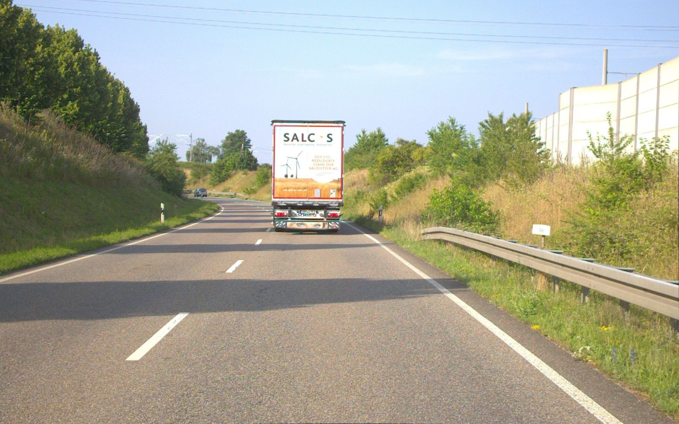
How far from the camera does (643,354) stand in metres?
10.1

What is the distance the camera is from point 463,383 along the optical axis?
31.9 feet

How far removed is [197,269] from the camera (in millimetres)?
22818

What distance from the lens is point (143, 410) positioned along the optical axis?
8.34 meters

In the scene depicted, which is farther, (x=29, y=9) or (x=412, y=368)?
(x=29, y=9)

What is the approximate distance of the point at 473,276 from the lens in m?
20.5

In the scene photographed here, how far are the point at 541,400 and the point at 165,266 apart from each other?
1564 centimetres

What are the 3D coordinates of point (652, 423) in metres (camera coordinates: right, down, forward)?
(2.12, 1.44, 8.13)

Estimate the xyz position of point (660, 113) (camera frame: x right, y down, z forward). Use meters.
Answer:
(15.35, -4.46, 57.48)

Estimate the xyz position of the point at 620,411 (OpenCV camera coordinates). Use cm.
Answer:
(198, 142, 849)

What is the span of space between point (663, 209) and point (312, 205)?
21287 millimetres

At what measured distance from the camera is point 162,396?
28.8 feet

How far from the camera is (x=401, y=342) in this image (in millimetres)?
12337

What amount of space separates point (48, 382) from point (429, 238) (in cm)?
2473

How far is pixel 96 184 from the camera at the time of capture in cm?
5829

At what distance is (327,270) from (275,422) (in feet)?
49.1

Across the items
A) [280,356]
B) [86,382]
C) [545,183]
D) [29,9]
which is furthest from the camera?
[29,9]

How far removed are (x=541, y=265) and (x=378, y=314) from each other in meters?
3.75

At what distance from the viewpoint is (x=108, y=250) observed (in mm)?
29078

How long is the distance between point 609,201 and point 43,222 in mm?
18721

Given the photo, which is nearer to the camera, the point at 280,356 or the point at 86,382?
the point at 86,382

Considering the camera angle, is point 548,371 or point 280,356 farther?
point 280,356

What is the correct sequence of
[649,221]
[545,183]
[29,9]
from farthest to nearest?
[29,9] → [545,183] → [649,221]
